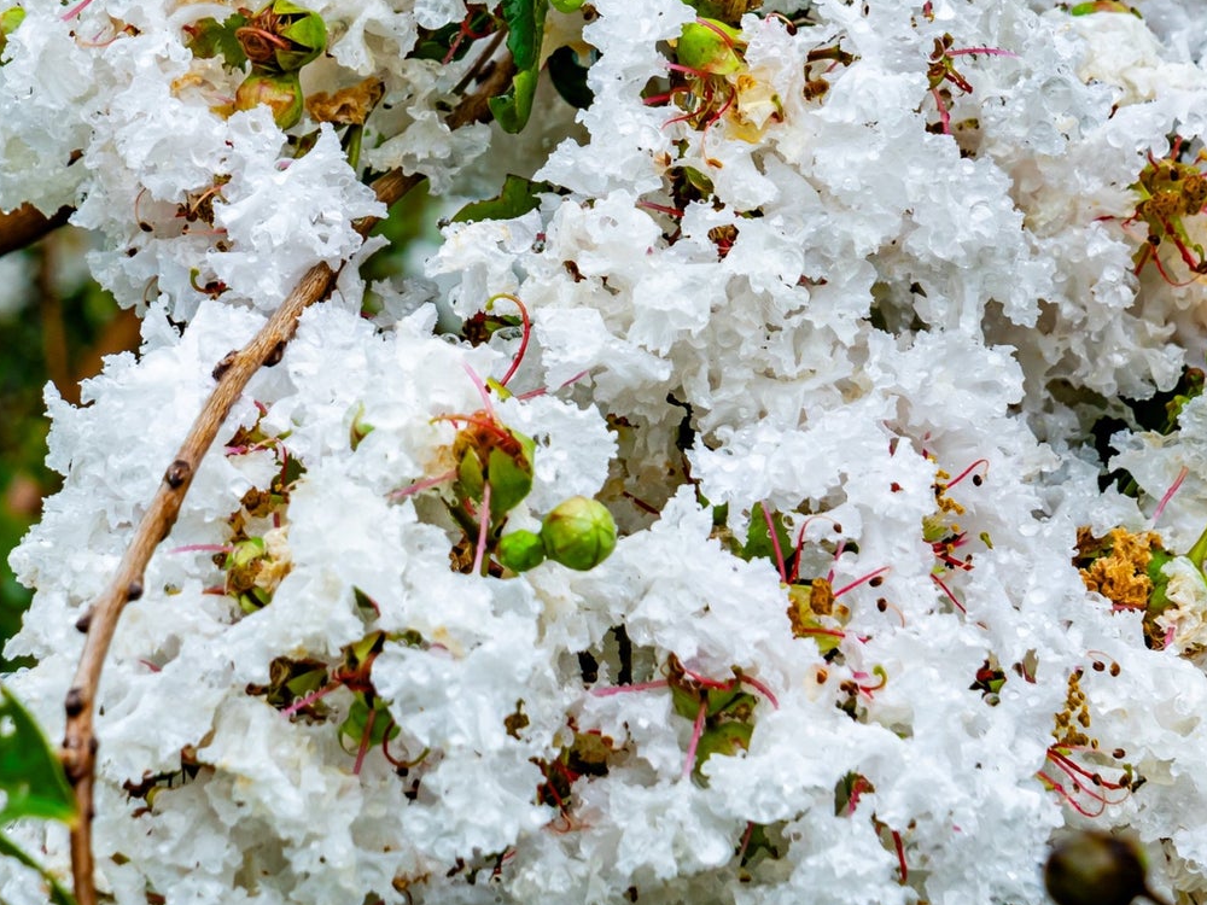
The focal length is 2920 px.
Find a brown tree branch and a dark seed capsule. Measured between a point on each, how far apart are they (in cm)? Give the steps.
Brown tree branch: pixel (174, 503), depth ≈ 29.5 cm
Dark seed capsule: pixel (1094, 874), depth ≈ 27.4 cm
Offset in the image plane ≈ 9.5 cm
Depth offset = 29.5 − 27.4 = 2.1 cm
Total distance = √(offset in the image plane² + depth offset²) = √(9.5² + 2.1²) = 9.7 cm
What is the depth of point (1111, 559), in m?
0.324
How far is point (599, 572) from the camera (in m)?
0.302
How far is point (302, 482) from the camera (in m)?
0.297
